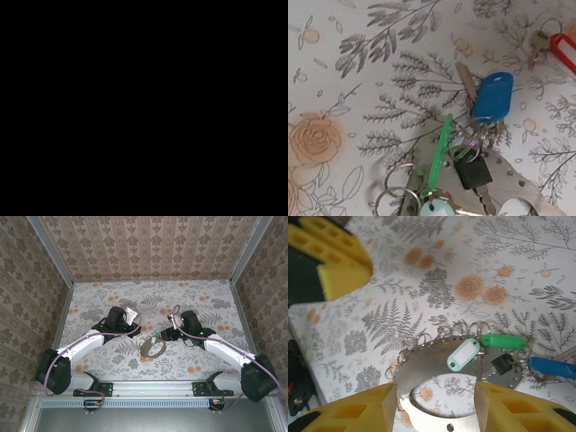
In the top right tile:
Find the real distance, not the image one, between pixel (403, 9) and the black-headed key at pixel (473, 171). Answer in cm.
11.6 centimetres
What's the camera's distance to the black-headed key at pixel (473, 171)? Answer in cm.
25.6 centimetres
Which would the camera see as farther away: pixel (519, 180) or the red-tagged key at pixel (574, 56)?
the red-tagged key at pixel (574, 56)
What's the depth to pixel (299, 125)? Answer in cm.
23.4 centimetres
